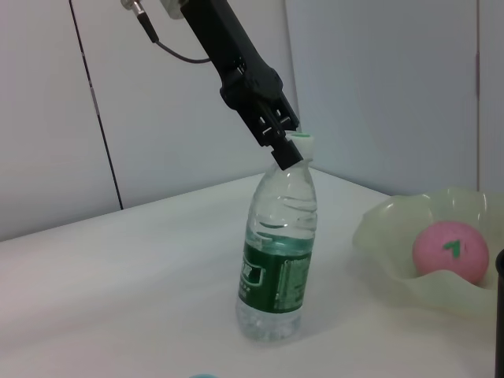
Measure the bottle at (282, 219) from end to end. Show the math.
Actual size ≈ 18.7 cm
Endpoints: (262, 341), (297, 132)
Size in the image = √((297 - 262)² + (341 - 132)²) = 212 px
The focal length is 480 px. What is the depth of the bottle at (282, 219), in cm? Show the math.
Depth = focal length × actual size / size in the image = 480 × 18.7 / 212 = 42.3 cm
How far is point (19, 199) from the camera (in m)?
0.781
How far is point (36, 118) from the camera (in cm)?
76.0
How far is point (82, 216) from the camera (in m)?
0.830
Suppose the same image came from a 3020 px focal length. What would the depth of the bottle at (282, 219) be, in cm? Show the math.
Depth = focal length × actual size / size in the image = 3020 × 18.7 / 212 = 266.4 cm
